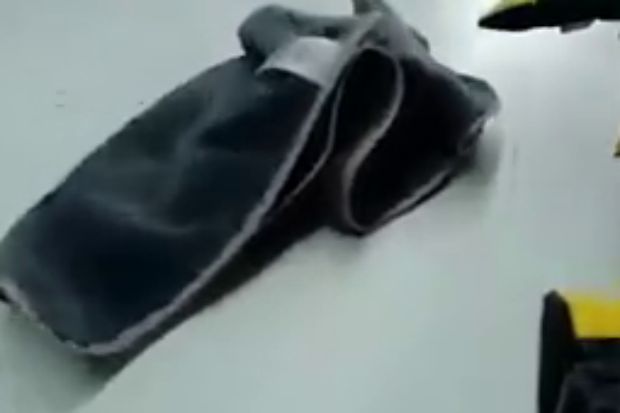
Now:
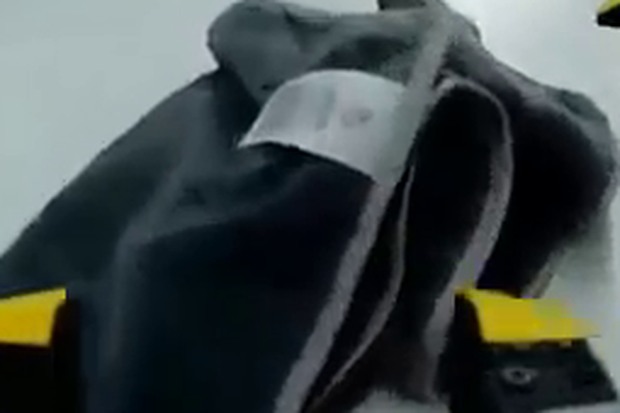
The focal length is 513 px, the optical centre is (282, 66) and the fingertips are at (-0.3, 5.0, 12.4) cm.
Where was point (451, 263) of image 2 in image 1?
[358, 139]
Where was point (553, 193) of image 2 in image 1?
[434, 124]
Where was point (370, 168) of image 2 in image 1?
[320, 80]
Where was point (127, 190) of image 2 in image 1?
[184, 114]
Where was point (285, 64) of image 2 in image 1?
[284, 40]
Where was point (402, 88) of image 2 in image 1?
[339, 45]
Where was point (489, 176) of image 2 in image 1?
[387, 99]
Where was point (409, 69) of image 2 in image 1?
[347, 37]
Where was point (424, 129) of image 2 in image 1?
[349, 66]
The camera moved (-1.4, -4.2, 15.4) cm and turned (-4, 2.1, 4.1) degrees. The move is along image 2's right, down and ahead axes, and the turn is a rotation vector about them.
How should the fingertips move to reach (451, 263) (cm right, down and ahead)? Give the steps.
Match in image 1: (358, 139)
Lens distortion: too large to triangulate
Depth by eye ≈ 14.2 cm
Right of the camera ≈ 5.2 cm
Down from the camera ≈ 6.0 cm
From the fingertips = (right, down, depth) - fingertips = (5.2, 6.0, 14.2) - (-0.3, 5.0, 12.4) = (5.5, 1.0, 1.8) cm
Between the fingers? no
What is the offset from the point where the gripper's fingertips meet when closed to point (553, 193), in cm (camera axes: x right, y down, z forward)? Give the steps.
Match in image 1: (434, 124)
Lens distortion: too large to triangulate
Depth by eye ≈ 17.8 cm
Right of the camera ≈ 10.7 cm
Down from the camera ≈ 5.0 cm
From the fingertips = (right, down, depth) - fingertips = (10.7, 5.0, 17.8) - (-0.3, 5.0, 12.4) = (11.0, 0.0, 5.4) cm
Between the fingers? no
